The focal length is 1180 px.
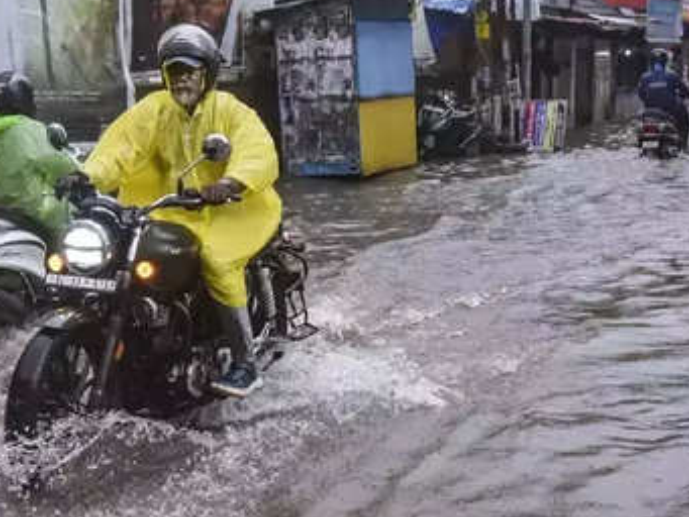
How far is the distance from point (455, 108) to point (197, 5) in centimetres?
640

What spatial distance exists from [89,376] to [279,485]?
0.84 m

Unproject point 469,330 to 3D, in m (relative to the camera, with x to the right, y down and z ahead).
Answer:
(0.77, 0.44, 7.26)

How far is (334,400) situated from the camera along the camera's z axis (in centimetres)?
565

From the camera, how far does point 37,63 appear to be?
12.7m

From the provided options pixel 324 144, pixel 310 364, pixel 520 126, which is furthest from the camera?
pixel 520 126

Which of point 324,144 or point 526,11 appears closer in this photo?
point 324,144

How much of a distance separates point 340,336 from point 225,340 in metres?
2.05

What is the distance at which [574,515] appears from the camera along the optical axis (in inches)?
164

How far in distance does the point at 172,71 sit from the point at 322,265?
494 centimetres

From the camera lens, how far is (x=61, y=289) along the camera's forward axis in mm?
4279

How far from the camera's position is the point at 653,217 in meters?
12.3

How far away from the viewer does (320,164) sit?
17.0 metres

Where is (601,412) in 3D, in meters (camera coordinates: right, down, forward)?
(1.18, 0.71, 5.40)

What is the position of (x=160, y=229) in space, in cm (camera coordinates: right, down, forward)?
(-70, -11, 447)

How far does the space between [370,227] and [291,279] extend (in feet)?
19.9

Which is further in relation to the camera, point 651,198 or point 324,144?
point 324,144

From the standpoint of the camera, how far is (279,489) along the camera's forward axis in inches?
176

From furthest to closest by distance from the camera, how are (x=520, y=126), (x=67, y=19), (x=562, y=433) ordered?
(x=520, y=126)
(x=67, y=19)
(x=562, y=433)

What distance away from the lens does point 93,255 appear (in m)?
4.26

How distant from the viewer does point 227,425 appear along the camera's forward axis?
207 inches

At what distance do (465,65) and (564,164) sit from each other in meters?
8.23

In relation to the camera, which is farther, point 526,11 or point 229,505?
point 526,11
